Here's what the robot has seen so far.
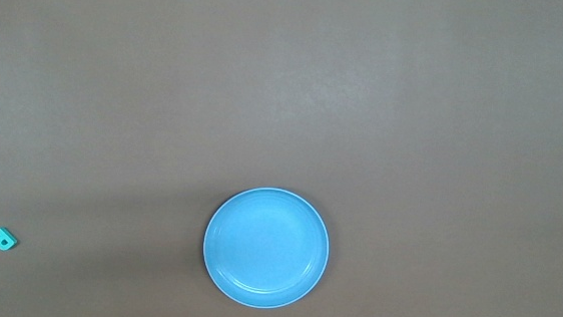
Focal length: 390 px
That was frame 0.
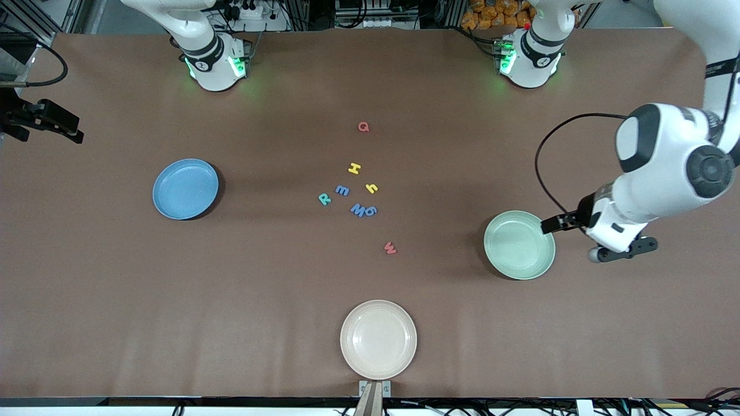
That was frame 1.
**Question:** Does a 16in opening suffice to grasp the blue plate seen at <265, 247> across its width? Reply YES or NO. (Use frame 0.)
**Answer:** YES.

